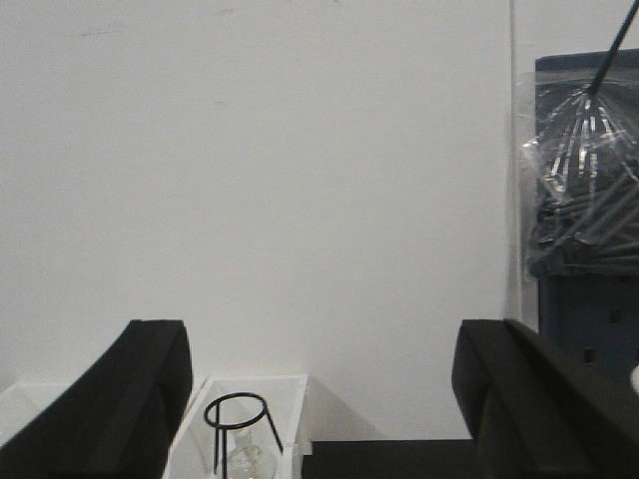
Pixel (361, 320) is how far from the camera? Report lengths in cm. It's roughly 74.3 cm from the lens.
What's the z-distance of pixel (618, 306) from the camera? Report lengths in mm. 674 mm or so.
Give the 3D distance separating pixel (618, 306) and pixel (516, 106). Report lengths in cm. Estimated: 30.4 cm.
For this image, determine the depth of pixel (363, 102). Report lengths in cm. The camera is 69.0 cm from pixel (363, 102).
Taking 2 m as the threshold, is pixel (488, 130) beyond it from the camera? no
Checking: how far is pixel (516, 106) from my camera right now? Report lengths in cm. Somewhere near 67.1 cm.
